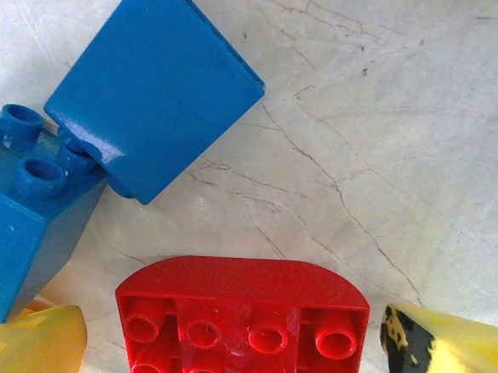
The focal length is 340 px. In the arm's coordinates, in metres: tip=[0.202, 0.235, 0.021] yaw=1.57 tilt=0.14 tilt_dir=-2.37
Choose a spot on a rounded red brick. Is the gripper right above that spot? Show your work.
Rounded red brick: pixel (245, 326)
Spot straight below the gripper: (232, 322)
Error right in the picture ≈ 0.004 m
Error up in the picture ≈ 0.005 m
Picture right, in the arm's axes = (cos(yaw), sin(yaw)) = (cos(1.57), sin(1.57)) = (0.001, 1.000)
Picture up, in the arm's axes = (-sin(yaw), cos(yaw)) = (-1.000, 0.001)
Move = error right × picture right + error up × picture up = 0.004 × (0.001, 1.000) + 0.005 × (-1.000, 0.001) = (-0.005, 0.004) m
New position = tip + move = (0.202, 0.235) + (-0.005, 0.004) = (0.197, 0.239) m
Length of the move = √((-0.005)² + 0.004²) = 0.006 m
Lined up (within 0.02 m)? 0.006 < 0.02, so yes
